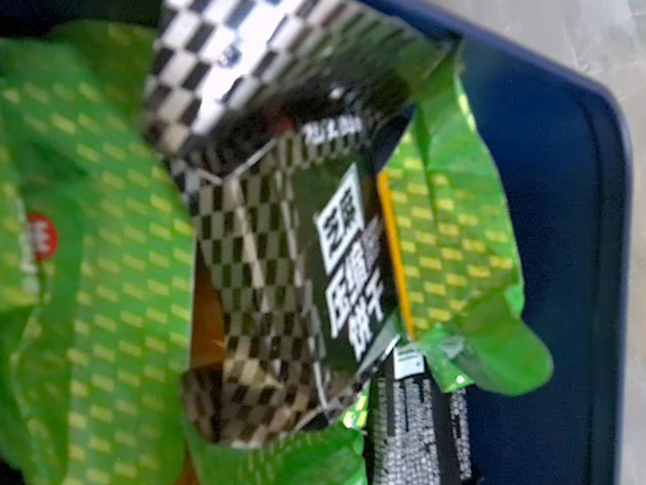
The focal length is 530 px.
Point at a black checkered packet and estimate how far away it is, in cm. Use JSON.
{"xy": [287, 77], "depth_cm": 7.8}
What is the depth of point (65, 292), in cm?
7.5
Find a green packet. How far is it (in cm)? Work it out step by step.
Position in the image: (439, 178)
Edges: (413, 115), (491, 390)
Size in the image = sqrt((491 - 413)^2 + (390 - 115)^2) = 286 px
Actual size ≈ 5.8 cm
Depth = focal length * actual size / size in the image = 530 * 5.8 / 286 = 10.7 cm
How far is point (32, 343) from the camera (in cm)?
7.5
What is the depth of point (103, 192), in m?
0.077
